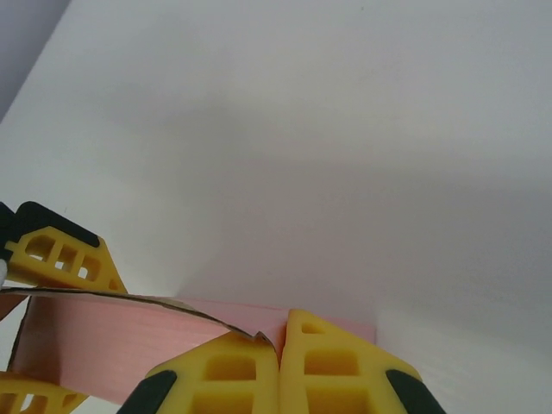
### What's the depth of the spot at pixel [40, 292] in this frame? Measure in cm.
13.5 cm.

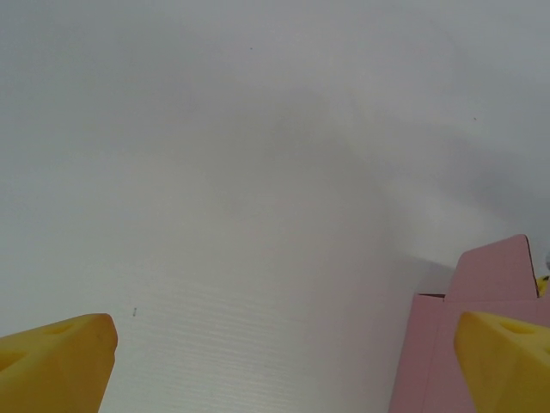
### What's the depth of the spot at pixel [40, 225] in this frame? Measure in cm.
22.6 cm.

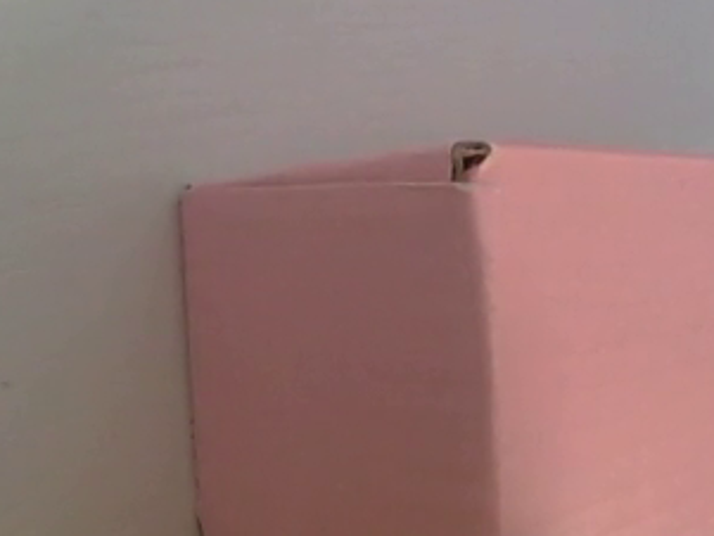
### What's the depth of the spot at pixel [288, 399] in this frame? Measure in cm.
9.2 cm.

